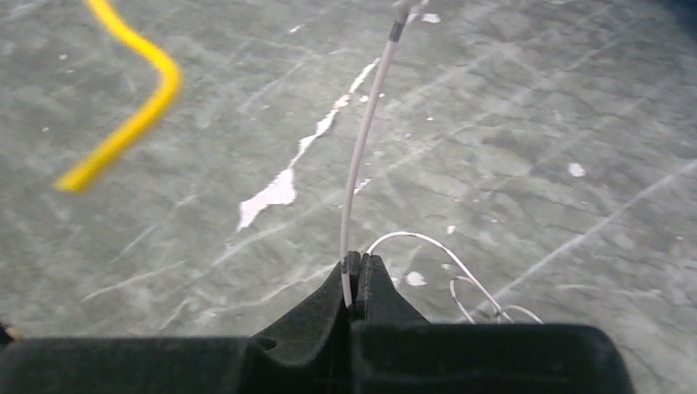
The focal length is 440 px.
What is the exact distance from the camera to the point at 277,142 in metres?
0.232

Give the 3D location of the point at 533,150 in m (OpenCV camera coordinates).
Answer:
(0.092, -0.023, 0.213)

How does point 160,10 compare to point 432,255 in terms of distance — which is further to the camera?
point 160,10

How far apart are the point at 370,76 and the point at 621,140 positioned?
131mm

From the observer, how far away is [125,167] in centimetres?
23.9

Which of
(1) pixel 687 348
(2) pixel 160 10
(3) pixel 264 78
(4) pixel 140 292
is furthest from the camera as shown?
(2) pixel 160 10

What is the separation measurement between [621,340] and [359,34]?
20.0cm

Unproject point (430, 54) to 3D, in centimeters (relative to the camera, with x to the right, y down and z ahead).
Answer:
(4.4, -7.6, 23.5)

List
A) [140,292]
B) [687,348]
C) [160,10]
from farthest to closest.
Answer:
[160,10] → [140,292] → [687,348]

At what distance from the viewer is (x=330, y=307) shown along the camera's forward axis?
0.310 feet

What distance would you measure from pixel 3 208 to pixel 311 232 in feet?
0.536

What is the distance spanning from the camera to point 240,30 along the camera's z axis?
0.254 metres

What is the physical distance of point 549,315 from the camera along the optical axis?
0.190 m

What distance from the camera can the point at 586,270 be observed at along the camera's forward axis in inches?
7.62

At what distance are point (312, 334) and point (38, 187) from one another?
0.227 metres

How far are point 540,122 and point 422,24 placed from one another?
3.28 inches

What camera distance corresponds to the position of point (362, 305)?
9.5cm

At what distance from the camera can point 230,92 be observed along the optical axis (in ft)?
0.799

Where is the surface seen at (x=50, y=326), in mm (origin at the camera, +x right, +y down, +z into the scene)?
(-143, 63, 219)

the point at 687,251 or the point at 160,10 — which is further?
the point at 160,10

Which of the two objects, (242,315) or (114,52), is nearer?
(242,315)

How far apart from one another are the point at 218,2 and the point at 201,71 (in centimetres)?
4.5

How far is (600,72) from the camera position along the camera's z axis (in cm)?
22.0
